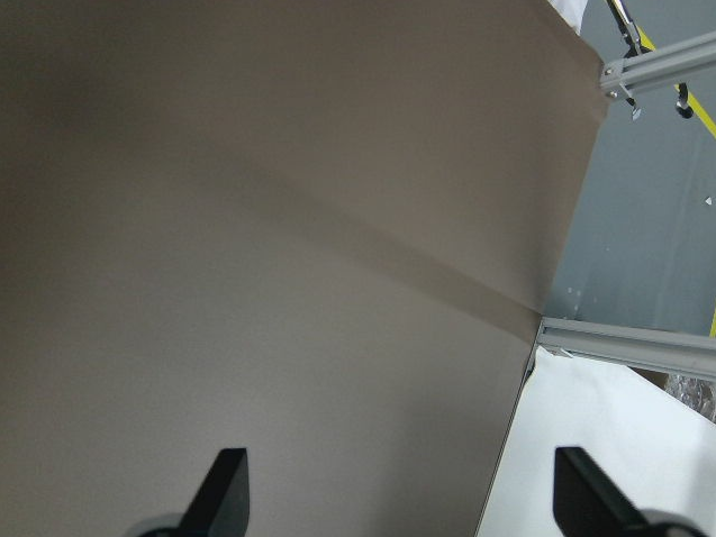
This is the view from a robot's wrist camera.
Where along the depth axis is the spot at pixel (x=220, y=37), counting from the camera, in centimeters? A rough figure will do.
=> The depth is 35 cm.
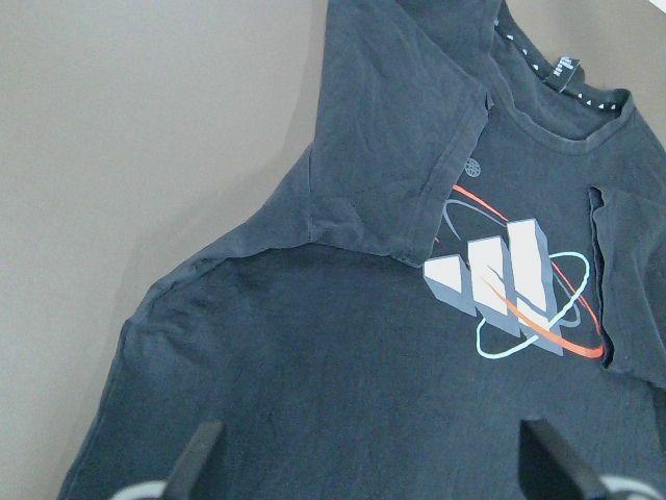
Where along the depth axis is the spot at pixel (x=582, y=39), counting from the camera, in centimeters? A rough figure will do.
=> The depth is 55 cm.
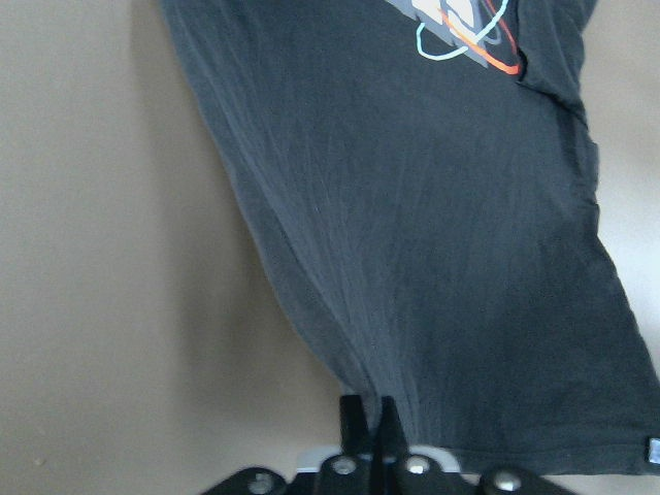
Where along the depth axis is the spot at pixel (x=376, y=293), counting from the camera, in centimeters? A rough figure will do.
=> The depth is 23 cm.
